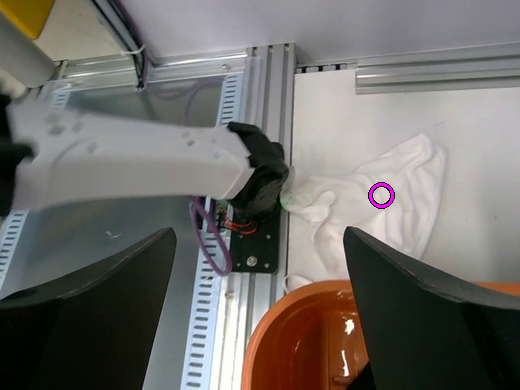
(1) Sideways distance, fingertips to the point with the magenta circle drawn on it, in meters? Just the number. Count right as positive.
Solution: 0.161
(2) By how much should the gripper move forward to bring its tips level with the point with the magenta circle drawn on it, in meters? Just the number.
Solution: 0.190
